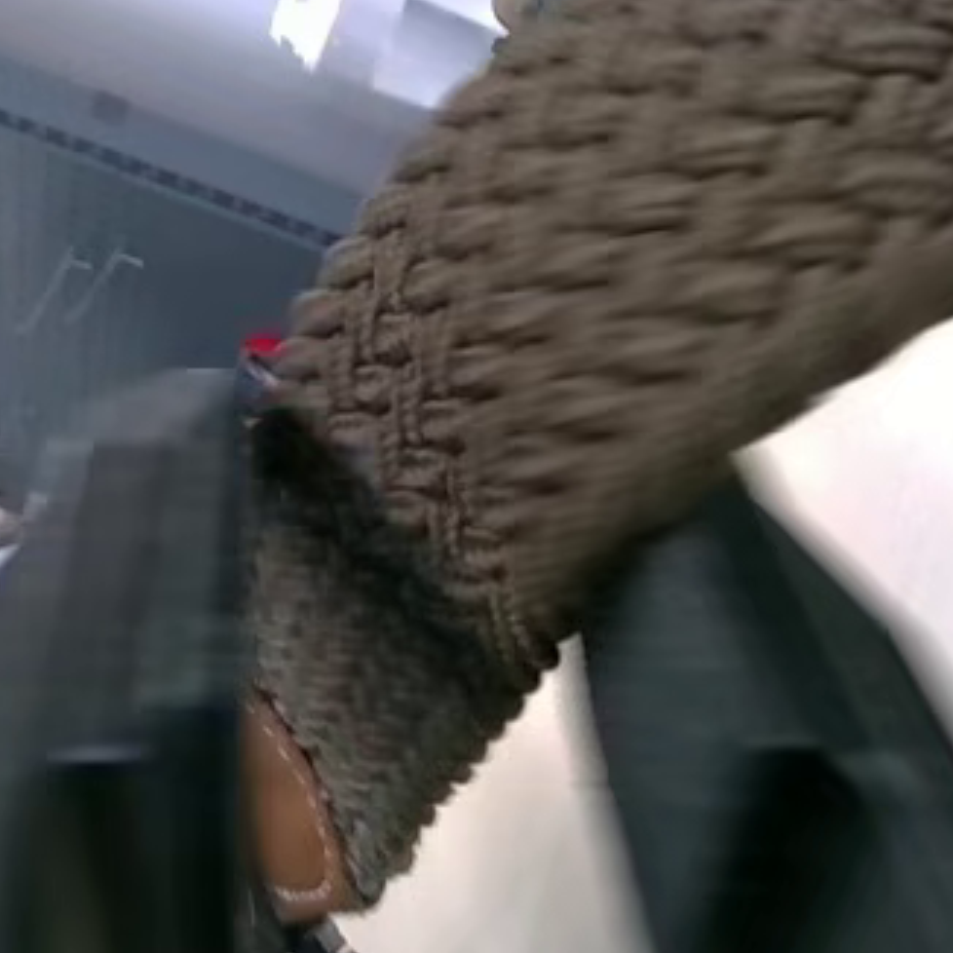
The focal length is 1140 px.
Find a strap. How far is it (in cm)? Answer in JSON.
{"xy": [767, 182], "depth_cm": 6.6}
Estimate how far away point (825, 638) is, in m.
0.06
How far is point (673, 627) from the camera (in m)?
0.07
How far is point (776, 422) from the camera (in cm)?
6.8
